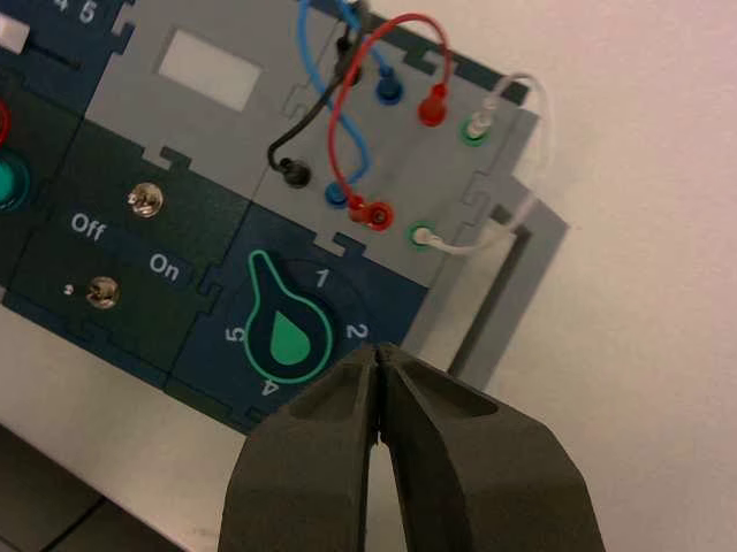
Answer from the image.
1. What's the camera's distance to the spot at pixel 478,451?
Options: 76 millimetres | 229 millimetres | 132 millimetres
76 millimetres
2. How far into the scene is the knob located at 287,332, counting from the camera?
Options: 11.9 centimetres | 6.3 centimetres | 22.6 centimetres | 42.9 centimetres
22.6 centimetres
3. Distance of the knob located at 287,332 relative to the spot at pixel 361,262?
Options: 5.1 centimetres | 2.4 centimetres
5.1 centimetres
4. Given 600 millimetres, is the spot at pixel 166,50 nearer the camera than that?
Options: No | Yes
Yes
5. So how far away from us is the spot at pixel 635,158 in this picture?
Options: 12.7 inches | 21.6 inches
12.7 inches
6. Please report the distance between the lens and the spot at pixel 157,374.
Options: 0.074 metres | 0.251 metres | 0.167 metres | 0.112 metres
0.251 metres
